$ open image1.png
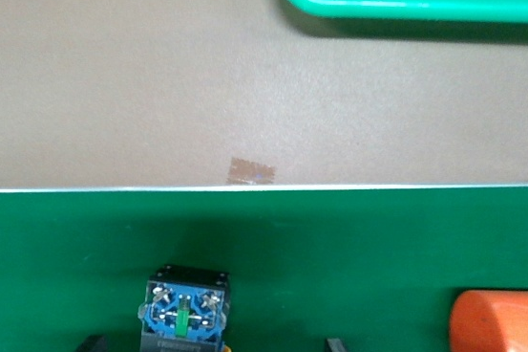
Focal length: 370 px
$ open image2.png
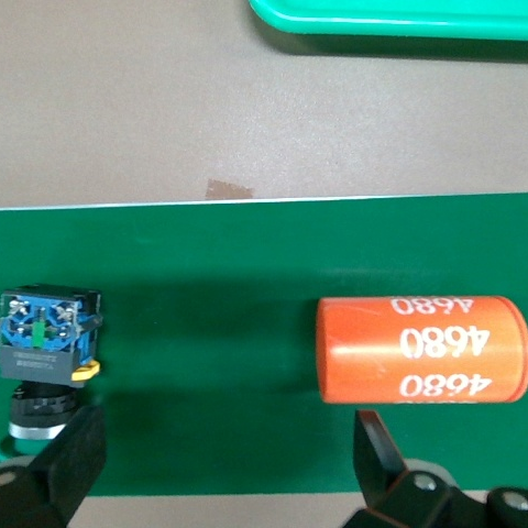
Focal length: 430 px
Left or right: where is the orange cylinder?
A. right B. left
A. right
